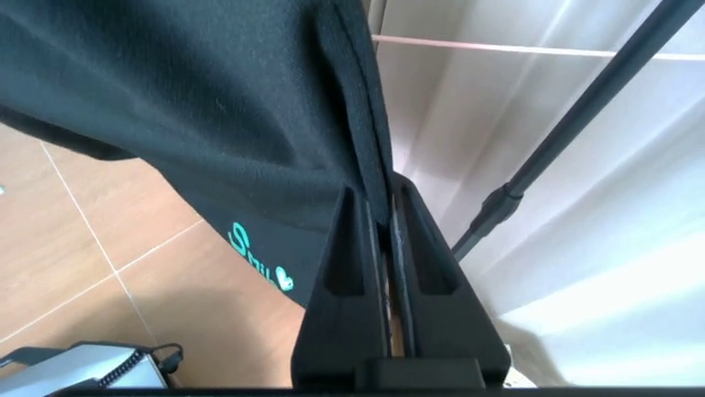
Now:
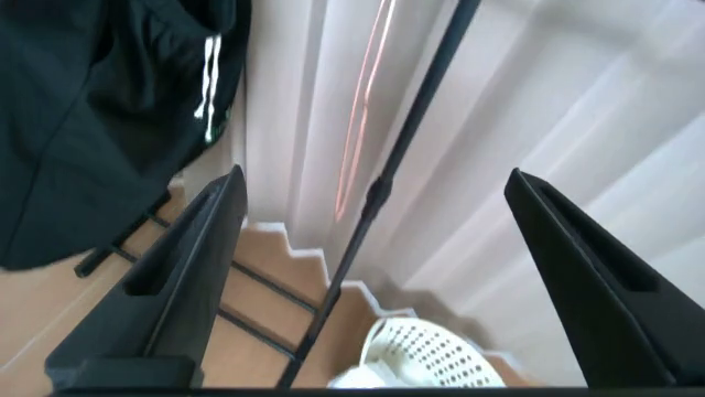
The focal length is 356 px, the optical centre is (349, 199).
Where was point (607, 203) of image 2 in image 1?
out of view
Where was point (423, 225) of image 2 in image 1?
[549, 258]
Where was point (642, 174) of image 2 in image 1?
out of view
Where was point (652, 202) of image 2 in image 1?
out of view
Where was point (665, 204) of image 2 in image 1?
out of view
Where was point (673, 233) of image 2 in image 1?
out of view
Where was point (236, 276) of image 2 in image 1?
hidden
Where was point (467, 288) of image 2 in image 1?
[587, 351]
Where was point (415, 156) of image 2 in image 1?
[563, 170]
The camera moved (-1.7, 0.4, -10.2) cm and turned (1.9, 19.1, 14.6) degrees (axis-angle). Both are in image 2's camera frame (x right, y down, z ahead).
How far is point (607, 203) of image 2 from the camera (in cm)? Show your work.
In image 1: out of view, so can't triangulate
Depth ≈ 67.3 cm
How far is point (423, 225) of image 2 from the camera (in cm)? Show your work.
In image 1: (549, 258)
Lens distortion: small
Corrected for the turn = (549, 258) rotated by (-1.9, -19.1, -14.6) degrees = (423, 230)
Shift in y = 230 - 225 = 5 px, too small to triangulate
Depth ≈ 100.1 cm
